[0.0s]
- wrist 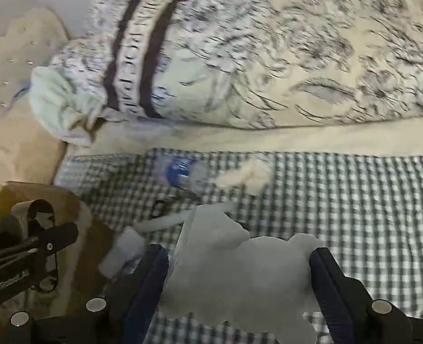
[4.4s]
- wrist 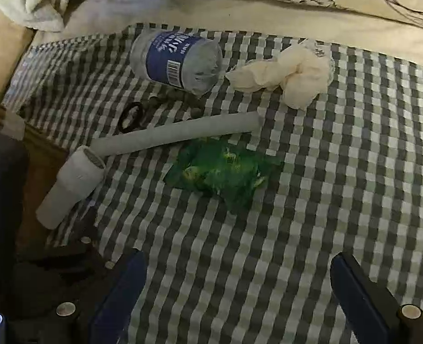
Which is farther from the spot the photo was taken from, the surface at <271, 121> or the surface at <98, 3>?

The surface at <98, 3>.

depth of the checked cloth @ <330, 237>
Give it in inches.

8.2 in.

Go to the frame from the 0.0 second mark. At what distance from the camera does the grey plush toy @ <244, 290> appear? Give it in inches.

3.8 in.

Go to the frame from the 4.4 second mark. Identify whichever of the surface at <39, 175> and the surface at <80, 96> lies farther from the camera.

The surface at <80, 96>.

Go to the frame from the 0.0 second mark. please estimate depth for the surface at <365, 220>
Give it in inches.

15.0 in.

